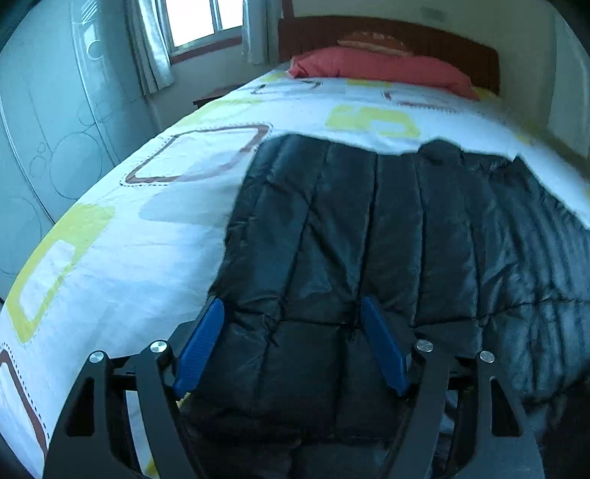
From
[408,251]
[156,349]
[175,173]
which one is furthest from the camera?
[175,173]

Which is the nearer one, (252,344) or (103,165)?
(252,344)

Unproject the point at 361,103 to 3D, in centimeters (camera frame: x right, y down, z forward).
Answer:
(15.7, -32.0, 46.7)

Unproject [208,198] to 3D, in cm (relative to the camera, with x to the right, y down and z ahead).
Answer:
(-9.3, -4.4, 23.7)

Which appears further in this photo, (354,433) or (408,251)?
(408,251)

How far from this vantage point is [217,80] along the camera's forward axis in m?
1.372

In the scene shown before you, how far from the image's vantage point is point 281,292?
0.414ft

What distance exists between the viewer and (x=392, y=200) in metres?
0.169

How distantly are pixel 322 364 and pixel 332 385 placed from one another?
0.041 feet

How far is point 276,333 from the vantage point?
0.115m

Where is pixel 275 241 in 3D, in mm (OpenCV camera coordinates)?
(-12, 1, 143)

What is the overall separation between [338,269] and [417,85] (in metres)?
0.975

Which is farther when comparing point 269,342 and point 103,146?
point 103,146

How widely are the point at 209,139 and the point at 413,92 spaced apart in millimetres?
677

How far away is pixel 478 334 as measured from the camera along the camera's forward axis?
0.095 metres

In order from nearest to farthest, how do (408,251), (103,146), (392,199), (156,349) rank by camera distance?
(156,349) → (408,251) → (392,199) → (103,146)

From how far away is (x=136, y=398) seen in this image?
0.321ft

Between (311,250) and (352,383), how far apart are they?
0.268 feet

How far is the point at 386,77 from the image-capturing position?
2.370 ft

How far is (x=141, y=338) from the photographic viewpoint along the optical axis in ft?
0.423

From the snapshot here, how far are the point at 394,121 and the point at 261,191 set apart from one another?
1.159 feet

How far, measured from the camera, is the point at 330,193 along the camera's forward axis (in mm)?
172

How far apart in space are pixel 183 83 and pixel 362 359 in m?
2.087
